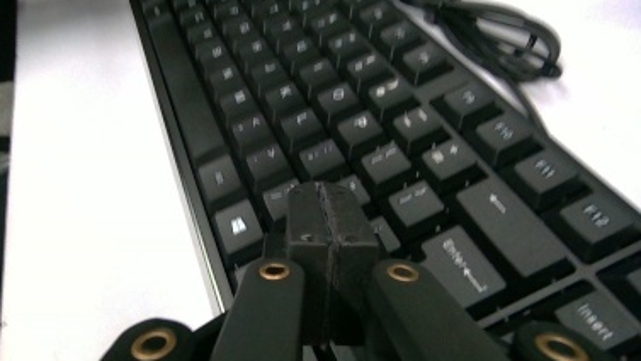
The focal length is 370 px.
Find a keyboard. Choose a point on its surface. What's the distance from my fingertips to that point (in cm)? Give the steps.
Where the fingertips would meet: at (309, 205), depth ≈ 11.2 cm
Keyboard: at (313, 91), depth ≈ 16.2 cm
Ahead = object depth - fingertip depth = 16.2 - 11.2 = 5.0 cm
Right of the fingertips ≈ 0.6 cm
Down from the fingertips ≈ -4.7 cm
Distance = √(ahead² + right² + down²) = √(5.0² + 0.6² + (-4.7)²) = 6.9 cm
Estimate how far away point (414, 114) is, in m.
0.141
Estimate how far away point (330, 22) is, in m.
0.181
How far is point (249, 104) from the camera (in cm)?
16.5
